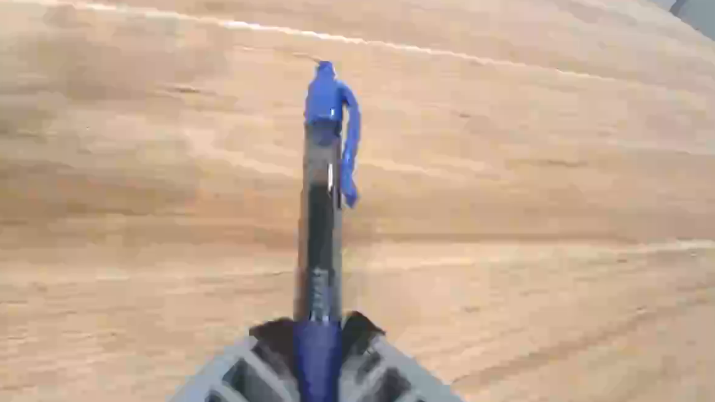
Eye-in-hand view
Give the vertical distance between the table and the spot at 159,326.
The spot at 159,326 is 0 mm above the table.
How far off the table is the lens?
The camera is 132 mm above the table.
